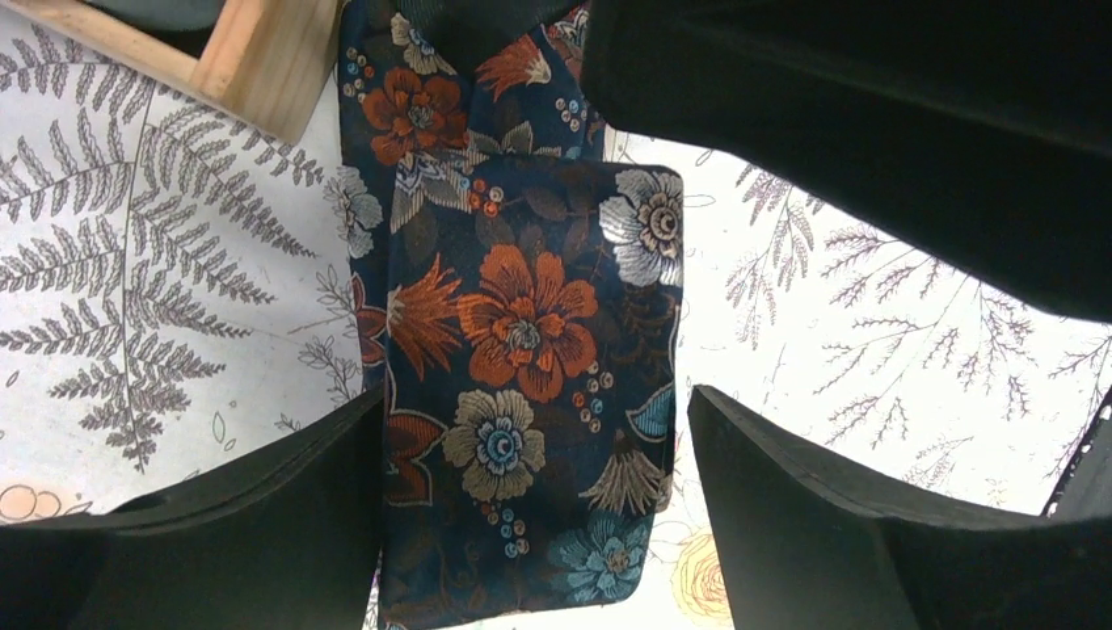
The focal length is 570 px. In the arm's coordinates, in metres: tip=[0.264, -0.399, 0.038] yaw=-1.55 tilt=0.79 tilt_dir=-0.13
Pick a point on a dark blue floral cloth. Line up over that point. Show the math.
Dark blue floral cloth: at (516, 236)
Going straight down, the gripper lands at: (550, 392)
Gap right in the image ≈ -0.011 m
Gap up in the image ≈ 0.039 m
Image right, in the arm's axes = (cos(yaw), sin(yaw)) = (cos(-1.55), sin(-1.55)) = (0.021, -1.000)
Image up, in the arm's axes = (-sin(yaw), cos(yaw)) = (1.000, 0.021)
Move = gap right × image right + gap up × image up = -0.011 × (0.021, -1.000) + 0.039 × (1.000, 0.021) = (0.039, 0.012) m
Goal = tip + move = (0.264, -0.399) + (0.039, 0.012) = (0.303, -0.387) m
Distance to move = √(0.039² + 0.012²) = 0.041 m
Already lined up (within 0.02 m)? 0.041 ≥ 0.02, so no
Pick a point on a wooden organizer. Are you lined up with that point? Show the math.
Wooden organizer: at (260, 71)
Going straight down, the gripper lands at: (550, 392)
Gap right in the image ≈ -0.065 m
Gap up in the image ≈ 0.074 m
Image right, in the arm's axes = (cos(yaw), sin(yaw)) = (cos(-1.55), sin(-1.55)) = (0.021, -1.000)
Image up, in the arm's axes = (-sin(yaw), cos(yaw)) = (1.000, 0.021)
Move = gap right × image right + gap up × image up = -0.065 × (0.021, -1.000) + 0.074 × (1.000, 0.021) = (0.073, 0.067) m
Goal = tip + move = (0.264, -0.399) + (0.073, 0.067) = (0.337, -0.332) m
Distance to move = √(0.073² + 0.067²) = 0.099 m
Lined up (within 0.02 m)? 0.099 ≥ 0.02, so no
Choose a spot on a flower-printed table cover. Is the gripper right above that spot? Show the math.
Flower-printed table cover: at (178, 302)
Going straight down, the gripper lands at: (550, 392)
Gap right in the image ≈ -0.106 m
Gap up in the image ≈ 0.022 m
Image right, in the arm's axes = (cos(yaw), sin(yaw)) = (cos(-1.55), sin(-1.55)) = (0.021, -1.000)
Image up, in the arm's axes = (-sin(yaw), cos(yaw)) = (1.000, 0.021)
Move = gap right × image right + gap up × image up = -0.106 × (0.021, -1.000) + 0.022 × (1.000, 0.021) = (0.020, 0.106) m
Goal = tip + move = (0.264, -0.399) + (0.020, 0.106) = (0.284, -0.293) m
Distance to move = √(0.020² + 0.106²) = 0.108 m
Lined up (within 0.02 m)? 0.108 ≥ 0.02, so no
